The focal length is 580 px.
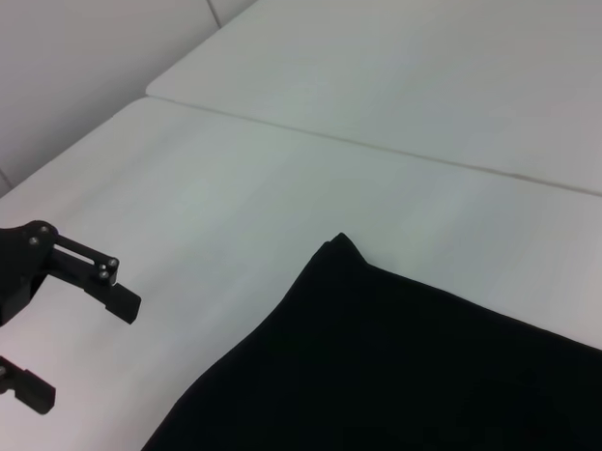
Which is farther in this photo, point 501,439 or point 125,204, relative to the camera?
point 125,204

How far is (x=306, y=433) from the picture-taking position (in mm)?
354

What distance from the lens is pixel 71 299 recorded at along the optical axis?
1.787ft

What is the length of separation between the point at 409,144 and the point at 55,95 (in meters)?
0.527

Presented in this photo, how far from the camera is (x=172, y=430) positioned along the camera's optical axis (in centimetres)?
38.3

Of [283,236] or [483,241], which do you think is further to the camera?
[283,236]

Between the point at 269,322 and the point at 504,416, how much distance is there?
0.576 feet

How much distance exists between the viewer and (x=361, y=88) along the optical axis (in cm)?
64.0

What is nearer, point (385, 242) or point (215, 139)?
point (385, 242)

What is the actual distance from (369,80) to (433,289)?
1.041 feet

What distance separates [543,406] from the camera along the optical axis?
320mm

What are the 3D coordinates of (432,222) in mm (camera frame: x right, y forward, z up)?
(102, 453, 2)

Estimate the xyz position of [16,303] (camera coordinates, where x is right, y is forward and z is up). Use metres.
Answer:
(-0.168, 0.351, -0.046)

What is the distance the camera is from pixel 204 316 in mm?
466

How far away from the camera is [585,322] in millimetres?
348

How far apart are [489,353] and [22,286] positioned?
279 mm

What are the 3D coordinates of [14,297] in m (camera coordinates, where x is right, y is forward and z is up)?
(-0.167, 0.345, -0.042)

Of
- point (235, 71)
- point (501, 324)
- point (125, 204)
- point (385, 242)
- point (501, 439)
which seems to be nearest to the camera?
point (501, 439)

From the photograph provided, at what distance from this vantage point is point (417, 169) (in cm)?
50.6

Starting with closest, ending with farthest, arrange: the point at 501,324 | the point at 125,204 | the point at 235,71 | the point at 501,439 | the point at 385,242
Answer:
the point at 501,439, the point at 501,324, the point at 385,242, the point at 125,204, the point at 235,71

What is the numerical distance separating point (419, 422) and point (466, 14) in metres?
0.502

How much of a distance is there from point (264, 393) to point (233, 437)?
0.111ft

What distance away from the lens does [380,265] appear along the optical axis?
17.28 inches
